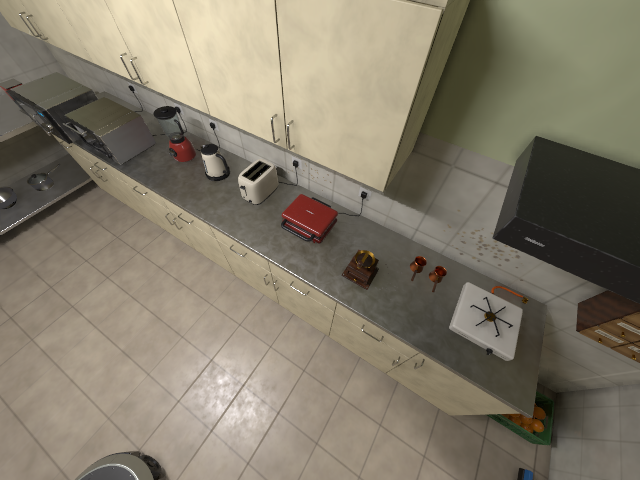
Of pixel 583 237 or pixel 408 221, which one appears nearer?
pixel 583 237

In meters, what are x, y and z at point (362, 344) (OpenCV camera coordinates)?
(0.290, 0.712, 1.800)

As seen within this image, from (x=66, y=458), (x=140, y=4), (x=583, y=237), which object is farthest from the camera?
(x=66, y=458)

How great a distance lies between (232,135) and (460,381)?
7.009 feet

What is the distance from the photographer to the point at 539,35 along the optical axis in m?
0.794

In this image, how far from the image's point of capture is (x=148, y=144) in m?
2.102

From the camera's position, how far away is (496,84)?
0.930 meters

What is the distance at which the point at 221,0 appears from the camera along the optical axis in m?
0.900

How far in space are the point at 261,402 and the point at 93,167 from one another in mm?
2547

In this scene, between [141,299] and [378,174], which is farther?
[141,299]

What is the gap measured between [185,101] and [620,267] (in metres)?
1.863

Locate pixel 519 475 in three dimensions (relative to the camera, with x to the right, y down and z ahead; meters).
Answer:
(1.320, 1.558, 1.747)

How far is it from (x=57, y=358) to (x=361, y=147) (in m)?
2.767

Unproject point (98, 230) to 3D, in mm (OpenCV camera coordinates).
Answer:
(-2311, -99, 2755)

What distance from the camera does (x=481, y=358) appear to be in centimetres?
132.2

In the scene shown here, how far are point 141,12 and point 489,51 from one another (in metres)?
1.404

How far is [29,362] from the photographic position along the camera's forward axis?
2.045 meters

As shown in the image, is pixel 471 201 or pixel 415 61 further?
pixel 471 201

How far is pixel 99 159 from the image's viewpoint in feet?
6.973

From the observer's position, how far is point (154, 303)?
2339mm

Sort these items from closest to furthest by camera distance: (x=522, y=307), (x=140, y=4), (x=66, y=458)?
(x=140, y=4) → (x=522, y=307) → (x=66, y=458)

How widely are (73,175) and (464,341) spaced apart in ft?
13.097

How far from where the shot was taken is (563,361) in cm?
175.4
